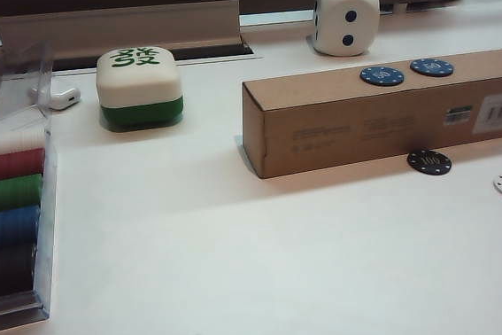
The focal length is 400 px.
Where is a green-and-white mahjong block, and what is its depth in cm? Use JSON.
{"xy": [141, 87], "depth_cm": 40.8}
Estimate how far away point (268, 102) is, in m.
0.338
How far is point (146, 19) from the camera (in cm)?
63.0
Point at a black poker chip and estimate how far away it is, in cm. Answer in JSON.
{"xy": [429, 161], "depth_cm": 37.9}
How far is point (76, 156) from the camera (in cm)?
40.0
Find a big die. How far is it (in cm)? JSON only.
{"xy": [346, 19], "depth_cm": 56.2}
